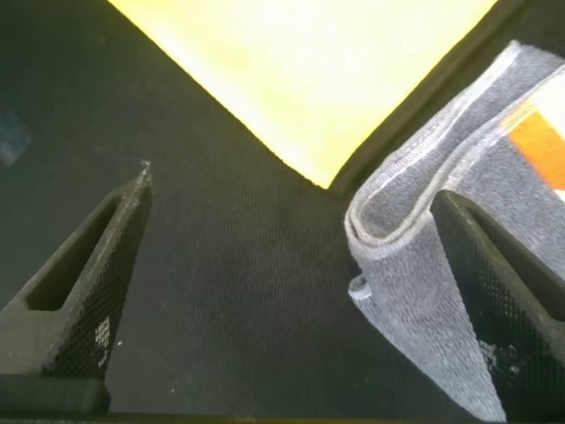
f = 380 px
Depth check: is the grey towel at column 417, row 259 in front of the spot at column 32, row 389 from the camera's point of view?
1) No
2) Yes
1)
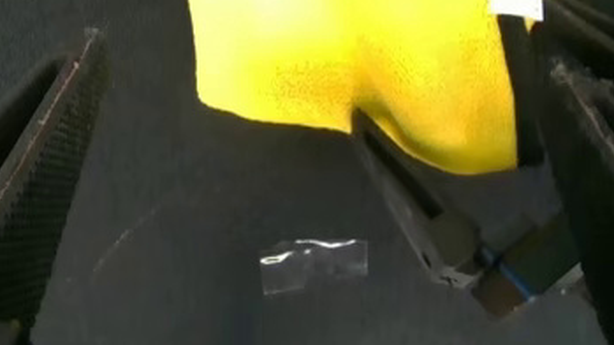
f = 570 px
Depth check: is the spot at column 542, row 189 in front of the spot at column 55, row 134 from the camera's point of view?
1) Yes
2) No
2)
